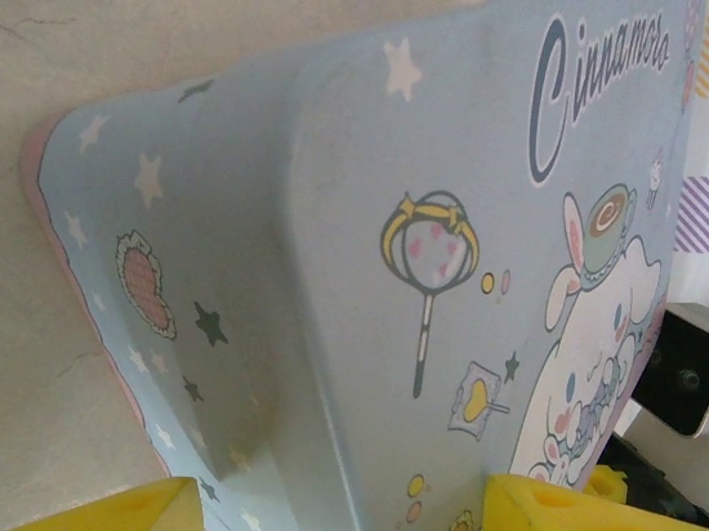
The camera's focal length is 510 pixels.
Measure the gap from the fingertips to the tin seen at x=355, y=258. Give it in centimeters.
6 centimeters
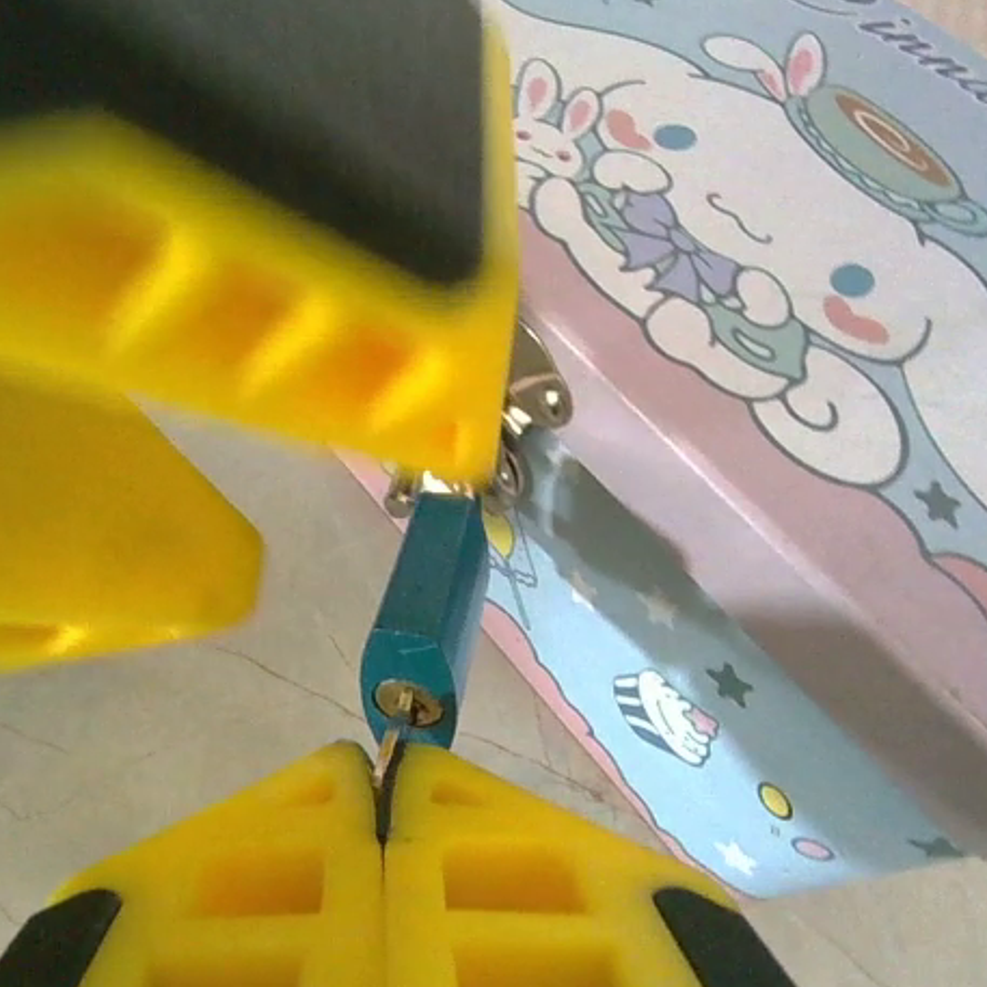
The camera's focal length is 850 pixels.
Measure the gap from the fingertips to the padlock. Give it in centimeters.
2 centimeters
